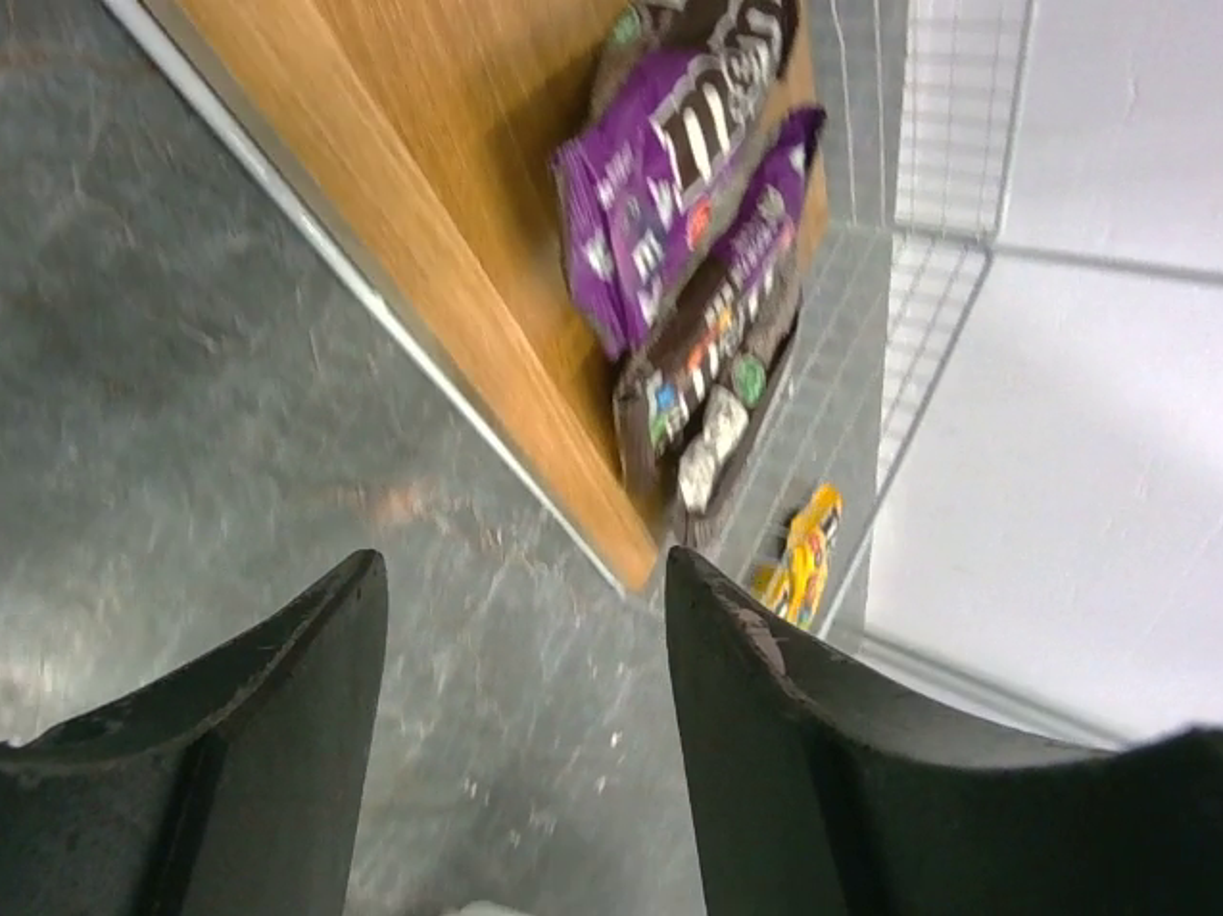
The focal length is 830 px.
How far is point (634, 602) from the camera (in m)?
0.357
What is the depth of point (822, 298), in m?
0.440
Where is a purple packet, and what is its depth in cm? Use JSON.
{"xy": [671, 373], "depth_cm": 23.4}
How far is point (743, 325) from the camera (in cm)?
27.3
